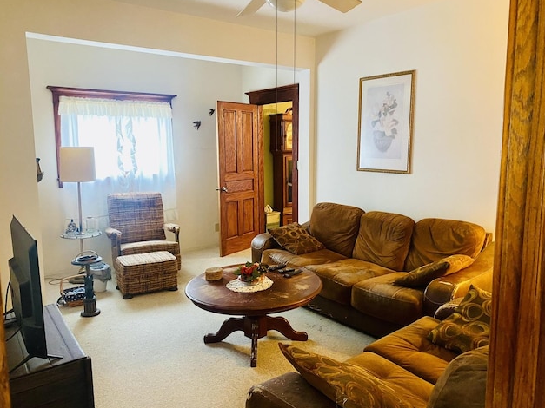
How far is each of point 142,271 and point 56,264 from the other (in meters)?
1.41

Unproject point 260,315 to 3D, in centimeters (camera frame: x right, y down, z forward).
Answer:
(-8, 73, 268)

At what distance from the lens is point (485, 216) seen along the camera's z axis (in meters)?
3.41

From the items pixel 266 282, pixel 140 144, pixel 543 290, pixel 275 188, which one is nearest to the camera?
pixel 543 290

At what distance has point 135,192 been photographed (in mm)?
5237

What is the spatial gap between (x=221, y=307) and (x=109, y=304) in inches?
74.5

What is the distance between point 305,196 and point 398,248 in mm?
1647

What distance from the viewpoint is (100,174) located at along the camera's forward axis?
501cm

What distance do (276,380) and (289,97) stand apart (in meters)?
4.20

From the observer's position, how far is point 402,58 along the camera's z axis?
389 cm

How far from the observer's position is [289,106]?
264 inches

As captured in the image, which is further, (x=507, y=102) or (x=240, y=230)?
(x=240, y=230)

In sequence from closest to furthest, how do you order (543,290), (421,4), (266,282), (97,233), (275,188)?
(543,290) < (266,282) < (421,4) < (97,233) < (275,188)

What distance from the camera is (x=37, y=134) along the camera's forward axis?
4569 mm

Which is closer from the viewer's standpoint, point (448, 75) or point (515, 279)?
point (515, 279)

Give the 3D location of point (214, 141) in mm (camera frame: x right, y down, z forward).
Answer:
(-848, -917, 6005)

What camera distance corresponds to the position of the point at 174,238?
566 cm

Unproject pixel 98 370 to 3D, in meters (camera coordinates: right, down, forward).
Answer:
(-1.18, 1.13, 2.79)

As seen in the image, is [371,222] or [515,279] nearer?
[515,279]

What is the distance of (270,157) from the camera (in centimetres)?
686

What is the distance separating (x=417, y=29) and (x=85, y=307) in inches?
154

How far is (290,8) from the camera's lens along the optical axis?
8.80 feet

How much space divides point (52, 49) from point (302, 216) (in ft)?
11.2
